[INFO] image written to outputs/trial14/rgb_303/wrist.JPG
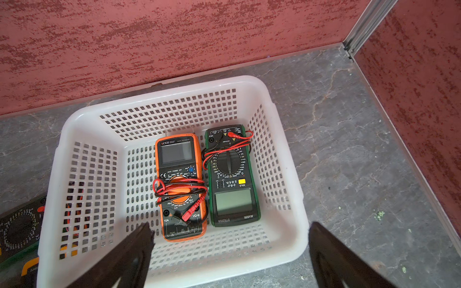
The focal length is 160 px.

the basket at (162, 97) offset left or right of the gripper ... left: 115 mm
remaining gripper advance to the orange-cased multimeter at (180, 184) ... 156 mm
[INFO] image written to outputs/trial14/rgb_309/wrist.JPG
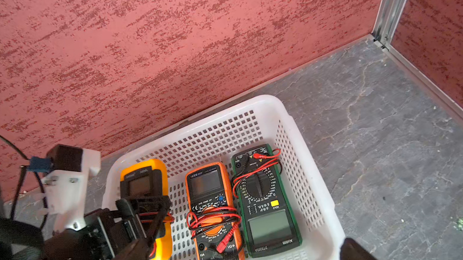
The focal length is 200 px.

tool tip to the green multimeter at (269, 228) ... 248 mm
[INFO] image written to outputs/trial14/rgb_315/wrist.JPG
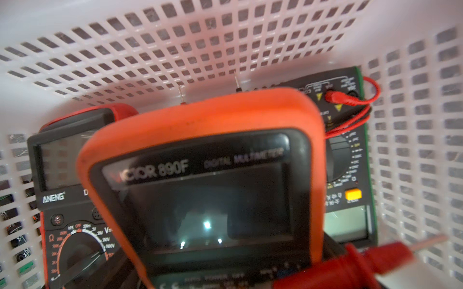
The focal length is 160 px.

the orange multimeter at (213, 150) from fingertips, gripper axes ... left: 5 mm / up: 64 mm / back: 20 mm
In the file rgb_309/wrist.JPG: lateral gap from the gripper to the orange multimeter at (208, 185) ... left: 60 mm
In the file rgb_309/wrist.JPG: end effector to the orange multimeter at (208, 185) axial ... 229 mm
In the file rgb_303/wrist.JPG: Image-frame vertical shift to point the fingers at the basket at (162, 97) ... up
